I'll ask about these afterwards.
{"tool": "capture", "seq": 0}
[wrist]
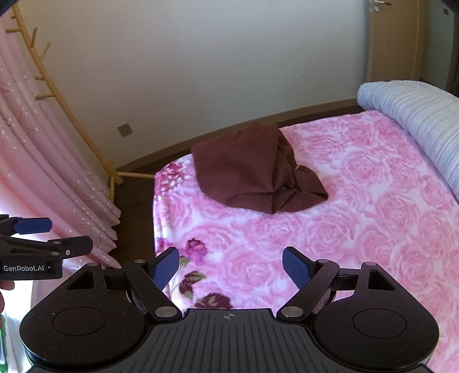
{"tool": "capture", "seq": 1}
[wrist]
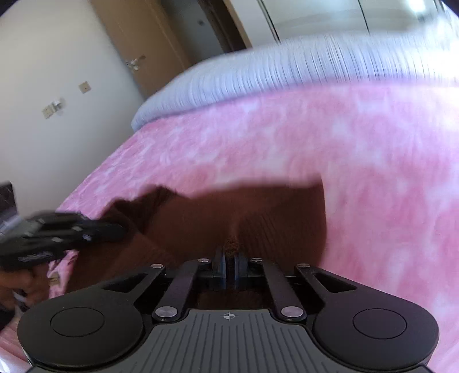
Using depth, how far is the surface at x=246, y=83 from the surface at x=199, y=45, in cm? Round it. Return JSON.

{"value_cm": 236}

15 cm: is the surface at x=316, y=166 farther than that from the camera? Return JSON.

{"value": true}

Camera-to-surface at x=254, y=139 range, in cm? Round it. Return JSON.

{"value_cm": 41}

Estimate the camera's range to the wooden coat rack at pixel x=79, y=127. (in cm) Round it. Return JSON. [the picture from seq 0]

{"value_cm": 82}

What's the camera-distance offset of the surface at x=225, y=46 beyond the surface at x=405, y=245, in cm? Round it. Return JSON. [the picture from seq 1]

{"value_cm": 207}

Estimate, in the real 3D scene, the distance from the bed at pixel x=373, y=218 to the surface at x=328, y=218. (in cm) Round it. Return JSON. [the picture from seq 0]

{"value_cm": 11}

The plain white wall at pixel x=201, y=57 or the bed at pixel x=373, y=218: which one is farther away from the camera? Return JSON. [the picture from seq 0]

{"value": "plain white wall"}

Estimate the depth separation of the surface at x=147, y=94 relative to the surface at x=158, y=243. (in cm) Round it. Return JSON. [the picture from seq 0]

{"value_cm": 61}

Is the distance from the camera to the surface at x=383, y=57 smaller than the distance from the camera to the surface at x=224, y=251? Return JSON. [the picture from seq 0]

{"value": false}

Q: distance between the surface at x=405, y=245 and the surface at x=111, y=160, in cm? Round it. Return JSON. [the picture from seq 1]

{"value_cm": 93}

